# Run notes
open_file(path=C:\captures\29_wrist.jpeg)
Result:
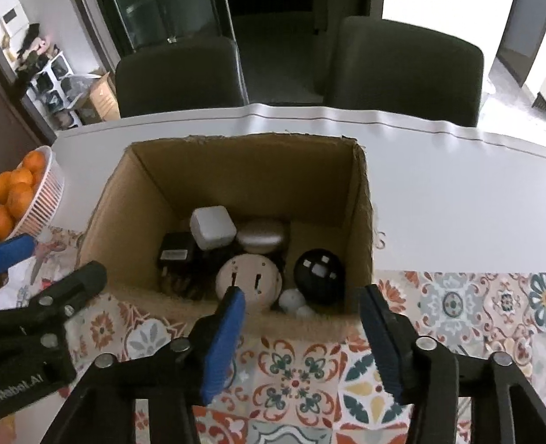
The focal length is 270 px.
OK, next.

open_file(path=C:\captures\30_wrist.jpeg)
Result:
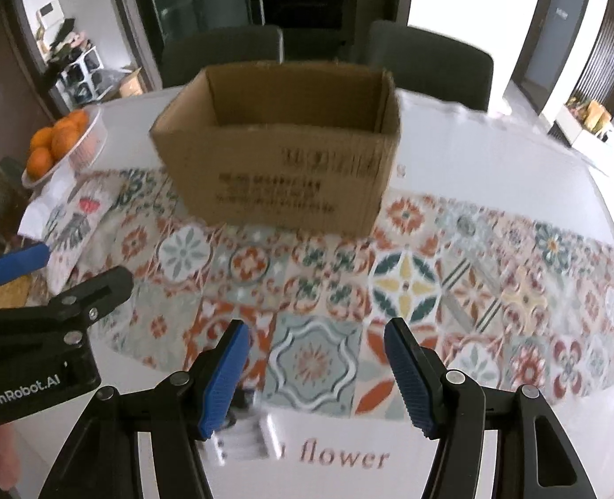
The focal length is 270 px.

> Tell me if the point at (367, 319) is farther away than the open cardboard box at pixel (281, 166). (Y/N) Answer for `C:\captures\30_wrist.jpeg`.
Y
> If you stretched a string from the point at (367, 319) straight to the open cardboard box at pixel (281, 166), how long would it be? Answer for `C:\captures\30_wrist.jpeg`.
About 7.1 in
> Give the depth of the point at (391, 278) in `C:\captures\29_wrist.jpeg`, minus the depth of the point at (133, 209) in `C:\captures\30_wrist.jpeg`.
-2.8 in
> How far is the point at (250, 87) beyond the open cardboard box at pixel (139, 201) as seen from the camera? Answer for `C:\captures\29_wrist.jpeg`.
About 56.3 in
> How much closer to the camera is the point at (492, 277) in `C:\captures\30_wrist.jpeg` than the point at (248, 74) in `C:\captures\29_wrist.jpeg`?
59.3 in
